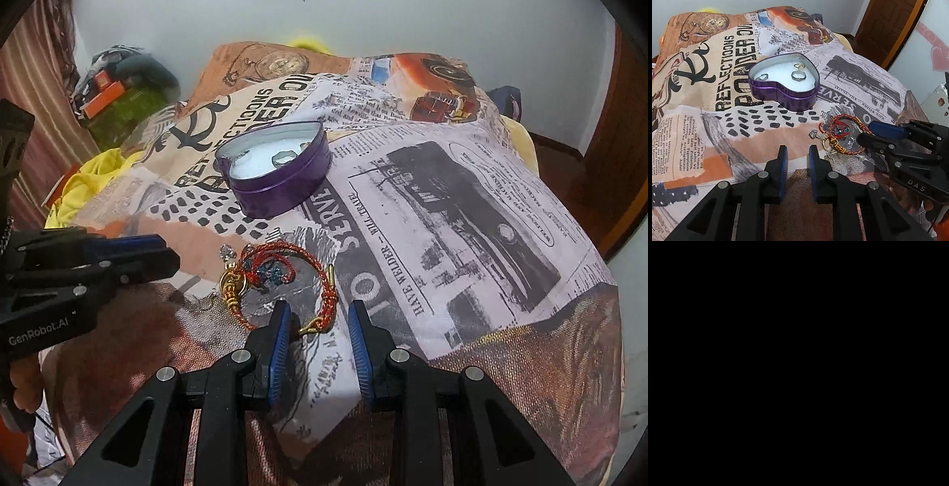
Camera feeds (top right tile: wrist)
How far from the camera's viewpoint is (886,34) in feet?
4.032

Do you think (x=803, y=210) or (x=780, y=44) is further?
(x=780, y=44)

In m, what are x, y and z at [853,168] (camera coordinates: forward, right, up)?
(0.136, 0.060, -0.055)

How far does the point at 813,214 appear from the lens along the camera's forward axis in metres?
0.098

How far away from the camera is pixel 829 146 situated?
0.496 ft

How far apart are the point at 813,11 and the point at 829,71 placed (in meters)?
1.570

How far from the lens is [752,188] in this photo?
65 millimetres

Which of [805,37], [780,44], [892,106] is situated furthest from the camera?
[805,37]

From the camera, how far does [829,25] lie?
4.929ft

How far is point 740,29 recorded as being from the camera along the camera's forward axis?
0.249 m

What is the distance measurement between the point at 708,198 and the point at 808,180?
0.093 metres

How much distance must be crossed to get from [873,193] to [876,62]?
2.057 meters

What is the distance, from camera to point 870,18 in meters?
1.309

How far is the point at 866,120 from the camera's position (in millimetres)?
177

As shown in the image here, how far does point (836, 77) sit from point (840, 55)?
9.1cm

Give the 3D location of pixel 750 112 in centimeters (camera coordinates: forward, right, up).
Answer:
(16.3, -6.4, 1.0)

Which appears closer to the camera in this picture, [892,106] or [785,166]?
[785,166]

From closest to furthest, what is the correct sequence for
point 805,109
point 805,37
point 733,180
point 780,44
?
point 733,180 < point 805,109 < point 780,44 < point 805,37

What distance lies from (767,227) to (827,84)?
20.6cm

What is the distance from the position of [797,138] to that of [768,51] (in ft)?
0.595

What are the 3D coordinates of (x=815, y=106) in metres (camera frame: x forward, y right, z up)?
(0.184, 0.021, 0.019)

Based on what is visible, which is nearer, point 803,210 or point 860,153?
point 803,210

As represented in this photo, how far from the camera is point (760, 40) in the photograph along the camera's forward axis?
0.822 feet
